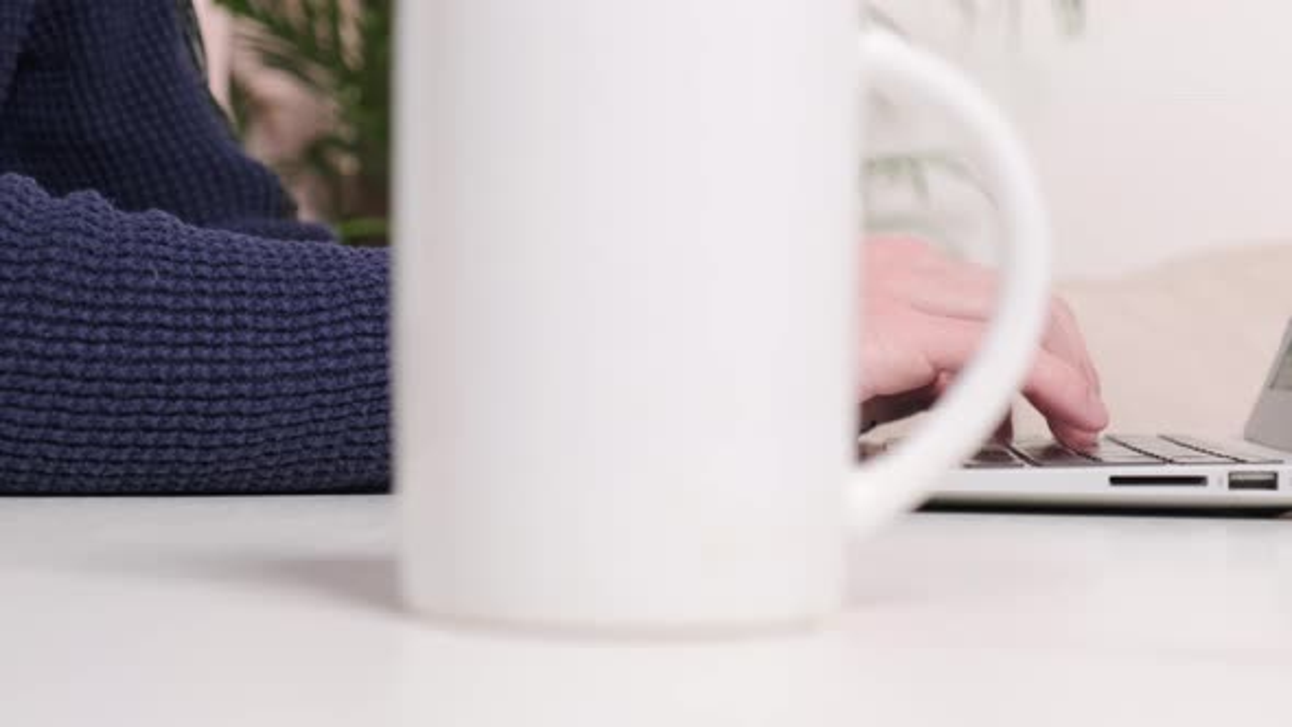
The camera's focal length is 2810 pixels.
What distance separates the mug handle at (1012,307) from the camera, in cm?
49.8 cm.
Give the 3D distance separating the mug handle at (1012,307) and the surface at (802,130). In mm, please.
49 mm.
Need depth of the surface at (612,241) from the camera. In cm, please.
48.2 cm.
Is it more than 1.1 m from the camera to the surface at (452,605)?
No.
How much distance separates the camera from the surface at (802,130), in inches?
19.3 in.
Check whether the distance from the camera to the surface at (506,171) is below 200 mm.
No.
